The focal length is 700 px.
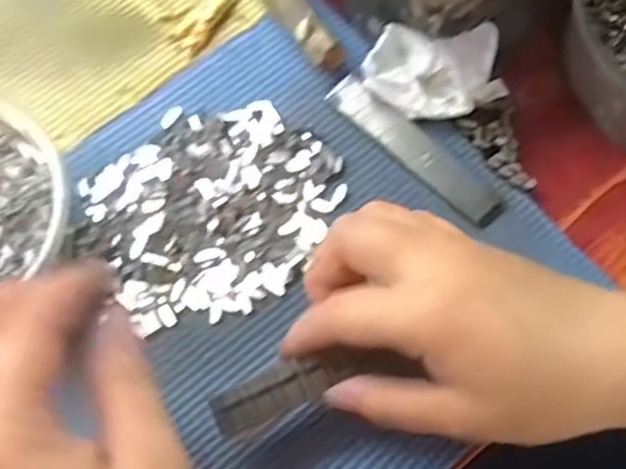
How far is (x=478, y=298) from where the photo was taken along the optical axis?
0.226 m

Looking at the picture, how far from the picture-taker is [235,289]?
324 millimetres

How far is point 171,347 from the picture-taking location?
0.318m

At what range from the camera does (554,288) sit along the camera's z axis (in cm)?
24.7

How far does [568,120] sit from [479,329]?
17.2 centimetres

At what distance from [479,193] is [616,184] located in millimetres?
69

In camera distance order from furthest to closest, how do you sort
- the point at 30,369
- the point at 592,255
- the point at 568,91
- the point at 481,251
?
1. the point at 568,91
2. the point at 592,255
3. the point at 481,251
4. the point at 30,369

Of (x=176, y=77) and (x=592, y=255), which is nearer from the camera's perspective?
(x=592, y=255)

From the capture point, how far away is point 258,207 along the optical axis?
0.332 metres

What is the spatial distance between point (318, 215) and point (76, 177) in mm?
115

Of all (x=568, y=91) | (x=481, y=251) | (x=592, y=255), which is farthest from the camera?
(x=568, y=91)

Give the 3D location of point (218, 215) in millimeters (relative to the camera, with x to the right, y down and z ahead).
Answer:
(-41, -7, 332)

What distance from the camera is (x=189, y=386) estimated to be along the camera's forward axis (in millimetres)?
309

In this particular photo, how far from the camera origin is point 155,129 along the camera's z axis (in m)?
0.363

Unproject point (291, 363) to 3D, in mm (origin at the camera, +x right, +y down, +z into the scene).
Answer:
(-7, 51, 274)

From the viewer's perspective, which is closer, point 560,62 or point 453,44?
point 453,44

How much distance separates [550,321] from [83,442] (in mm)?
150

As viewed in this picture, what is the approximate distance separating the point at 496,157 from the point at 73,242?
199 millimetres

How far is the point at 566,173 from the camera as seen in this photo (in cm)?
33.4

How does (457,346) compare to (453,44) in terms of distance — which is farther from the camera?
(453,44)

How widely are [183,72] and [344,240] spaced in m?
0.158

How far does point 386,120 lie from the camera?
346mm

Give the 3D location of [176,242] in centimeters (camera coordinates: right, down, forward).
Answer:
(-5.9, 0.6, 33.0)
